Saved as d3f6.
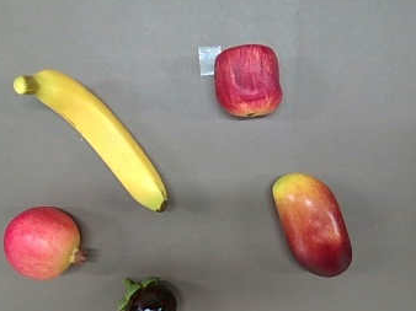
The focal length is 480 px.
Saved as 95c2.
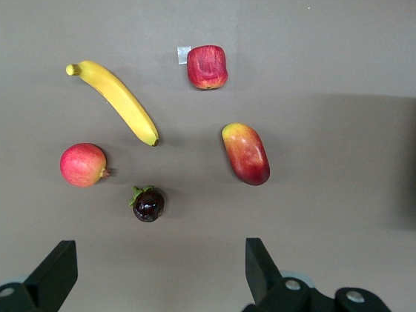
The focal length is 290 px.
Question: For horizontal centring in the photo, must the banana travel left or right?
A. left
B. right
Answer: B. right

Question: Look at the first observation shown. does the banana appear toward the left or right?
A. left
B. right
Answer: A. left

